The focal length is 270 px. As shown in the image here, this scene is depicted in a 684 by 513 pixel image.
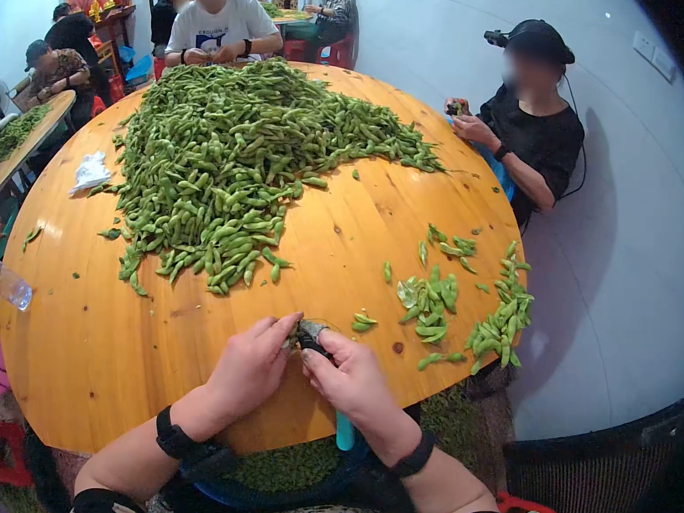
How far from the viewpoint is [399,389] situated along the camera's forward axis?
1.067ft

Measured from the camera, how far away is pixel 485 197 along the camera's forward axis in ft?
1.88

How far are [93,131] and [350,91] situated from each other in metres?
0.85

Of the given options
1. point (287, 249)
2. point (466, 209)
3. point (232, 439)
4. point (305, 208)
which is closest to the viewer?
point (232, 439)

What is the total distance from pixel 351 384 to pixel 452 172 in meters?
0.54

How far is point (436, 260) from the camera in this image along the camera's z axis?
1.459 feet

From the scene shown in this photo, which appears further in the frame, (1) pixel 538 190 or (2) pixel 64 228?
(1) pixel 538 190

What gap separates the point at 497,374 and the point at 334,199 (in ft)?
4.14

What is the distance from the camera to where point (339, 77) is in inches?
31.69

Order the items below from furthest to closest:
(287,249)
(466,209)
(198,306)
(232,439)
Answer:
(466,209) > (287,249) > (198,306) > (232,439)

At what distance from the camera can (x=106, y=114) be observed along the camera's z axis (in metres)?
0.58

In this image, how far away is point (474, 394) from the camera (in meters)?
1.08

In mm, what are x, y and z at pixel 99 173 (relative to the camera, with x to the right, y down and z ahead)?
(-540, -192, 410)

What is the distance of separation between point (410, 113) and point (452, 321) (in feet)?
2.09

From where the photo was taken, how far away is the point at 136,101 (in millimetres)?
618

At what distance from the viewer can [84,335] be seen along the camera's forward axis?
0.26m

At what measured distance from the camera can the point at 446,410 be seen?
3.339ft

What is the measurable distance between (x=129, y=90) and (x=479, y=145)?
3.94 meters

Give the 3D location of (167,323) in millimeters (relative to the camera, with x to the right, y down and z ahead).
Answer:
(-237, 94, 311)

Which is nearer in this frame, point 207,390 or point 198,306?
point 207,390

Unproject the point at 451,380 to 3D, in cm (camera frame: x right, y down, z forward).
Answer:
(16.3, 17.8, 34.5)

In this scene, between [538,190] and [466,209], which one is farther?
[538,190]

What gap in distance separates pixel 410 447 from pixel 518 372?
1.32 meters
